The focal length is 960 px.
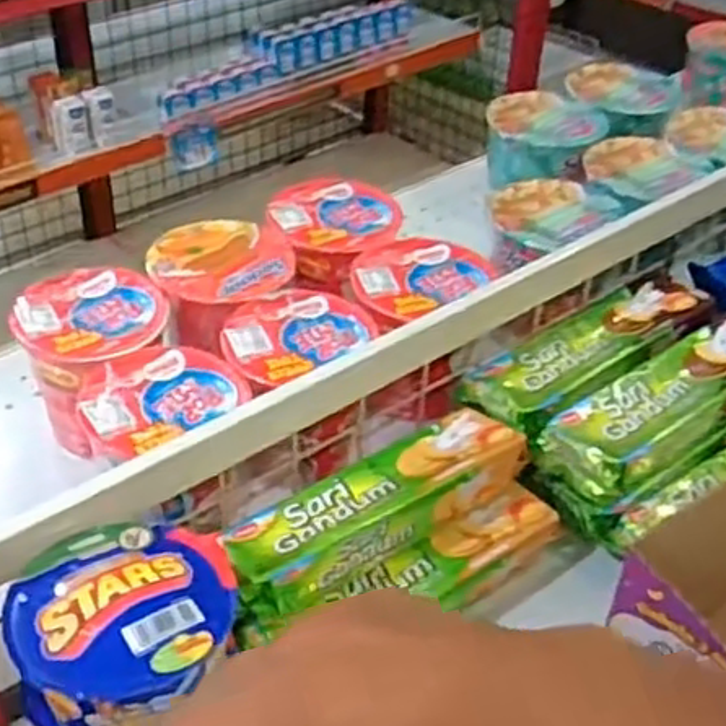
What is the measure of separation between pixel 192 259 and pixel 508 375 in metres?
0.240

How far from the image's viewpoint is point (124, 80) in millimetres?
2110

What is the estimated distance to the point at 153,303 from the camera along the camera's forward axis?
0.657 metres

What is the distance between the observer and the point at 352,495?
22.54 inches

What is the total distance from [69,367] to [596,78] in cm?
61.9

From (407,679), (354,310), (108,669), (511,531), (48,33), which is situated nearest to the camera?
(407,679)

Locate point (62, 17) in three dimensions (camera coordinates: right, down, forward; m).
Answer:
(-0.605, -0.696, 1.925)

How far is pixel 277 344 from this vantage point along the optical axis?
628mm

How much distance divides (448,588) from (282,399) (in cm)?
14.9

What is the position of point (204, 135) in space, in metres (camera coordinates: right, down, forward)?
(-0.309, -0.440, 1.869)

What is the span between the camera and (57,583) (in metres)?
0.457

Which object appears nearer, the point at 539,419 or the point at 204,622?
the point at 204,622

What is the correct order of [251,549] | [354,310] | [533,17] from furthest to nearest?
[533,17] > [354,310] > [251,549]

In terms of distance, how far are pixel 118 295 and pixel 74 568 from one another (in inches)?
9.81

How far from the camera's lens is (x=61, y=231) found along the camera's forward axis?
2.211 m

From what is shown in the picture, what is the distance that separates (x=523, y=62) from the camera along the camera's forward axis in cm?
216.5

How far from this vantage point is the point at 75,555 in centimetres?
47.5

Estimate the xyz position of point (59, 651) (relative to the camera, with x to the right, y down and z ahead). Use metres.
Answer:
(-0.138, 0.132, 0.423)

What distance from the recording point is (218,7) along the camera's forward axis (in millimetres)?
2157

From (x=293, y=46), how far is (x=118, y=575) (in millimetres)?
1632

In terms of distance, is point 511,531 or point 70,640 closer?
point 70,640

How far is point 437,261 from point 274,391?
20.0 cm

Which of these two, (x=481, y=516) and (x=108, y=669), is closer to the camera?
(x=108, y=669)
